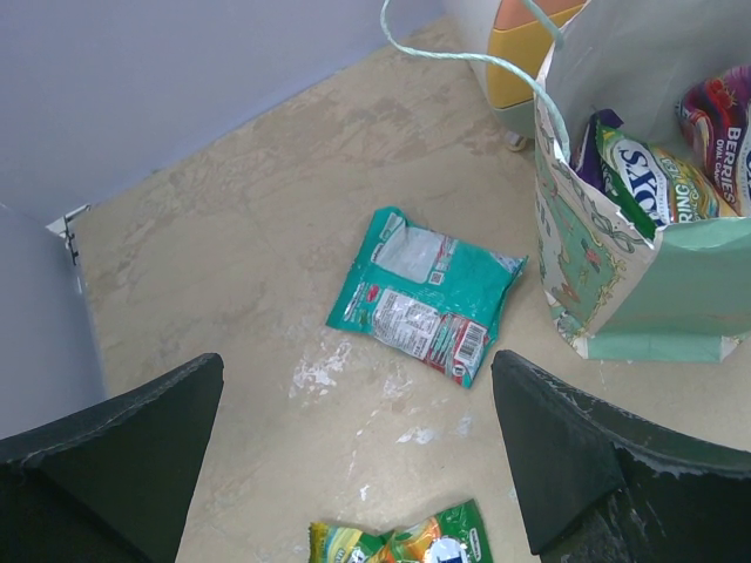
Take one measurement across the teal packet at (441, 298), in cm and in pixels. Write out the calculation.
Physical size: about 14.8 cm
Endpoints: (356, 260), (498, 324)
Size in pixels = sqrt((498 - 356)^2 + (324 - 260)^2) = 156 px
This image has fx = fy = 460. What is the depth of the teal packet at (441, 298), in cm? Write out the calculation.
Depth = focal length * physical size / size in pixels = 460 * 14.8 / 156 = 43.6 cm
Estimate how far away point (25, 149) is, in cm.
51.0
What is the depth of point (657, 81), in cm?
34.3
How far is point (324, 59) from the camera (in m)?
0.58
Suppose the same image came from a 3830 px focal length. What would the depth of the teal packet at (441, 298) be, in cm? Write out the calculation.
Depth = focal length * physical size / size in pixels = 3830 * 14.8 / 156 = 363.4 cm
